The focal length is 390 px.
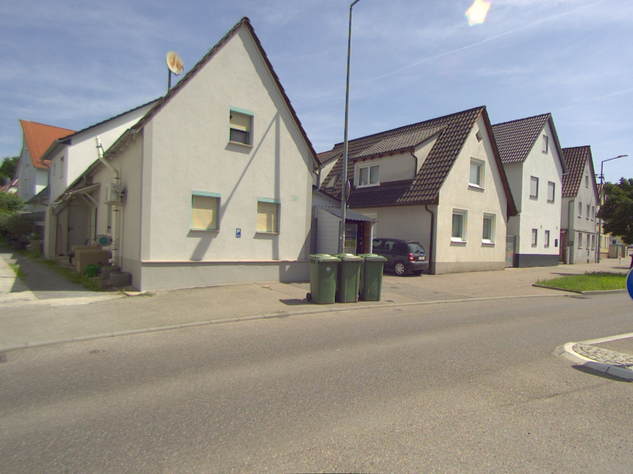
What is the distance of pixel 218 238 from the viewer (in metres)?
10.6

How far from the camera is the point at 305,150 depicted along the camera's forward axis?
482 inches

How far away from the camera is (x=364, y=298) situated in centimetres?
897

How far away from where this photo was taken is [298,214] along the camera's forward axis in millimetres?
12130

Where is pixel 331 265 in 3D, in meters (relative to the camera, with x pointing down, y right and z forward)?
(0.61, 0.34, 8.71)

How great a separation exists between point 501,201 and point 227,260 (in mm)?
15490

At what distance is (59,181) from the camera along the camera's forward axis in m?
19.5

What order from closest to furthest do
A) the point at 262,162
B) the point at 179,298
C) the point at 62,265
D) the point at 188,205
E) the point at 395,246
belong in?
the point at 179,298 < the point at 188,205 < the point at 262,162 < the point at 62,265 < the point at 395,246

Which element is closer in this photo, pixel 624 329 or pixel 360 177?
pixel 624 329

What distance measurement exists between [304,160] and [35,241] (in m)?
13.9

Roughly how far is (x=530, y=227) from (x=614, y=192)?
17.7 feet

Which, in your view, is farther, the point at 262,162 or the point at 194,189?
the point at 262,162

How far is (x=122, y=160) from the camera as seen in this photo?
1123cm

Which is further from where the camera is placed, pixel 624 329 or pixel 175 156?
pixel 175 156

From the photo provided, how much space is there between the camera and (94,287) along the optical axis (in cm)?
935

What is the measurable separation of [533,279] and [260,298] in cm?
990

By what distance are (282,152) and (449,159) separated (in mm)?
8459

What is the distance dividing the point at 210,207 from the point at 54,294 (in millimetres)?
3930

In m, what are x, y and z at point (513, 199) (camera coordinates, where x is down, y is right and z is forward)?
(-2.10, 11.45, 22.11)

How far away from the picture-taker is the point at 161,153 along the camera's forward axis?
9.70 m

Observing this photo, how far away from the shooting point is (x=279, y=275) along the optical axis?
11.6 m

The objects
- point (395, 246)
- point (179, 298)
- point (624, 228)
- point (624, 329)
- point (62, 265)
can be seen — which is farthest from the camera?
point (624, 228)

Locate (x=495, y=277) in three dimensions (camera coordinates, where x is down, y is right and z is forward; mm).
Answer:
(1448, 6624, 14142)
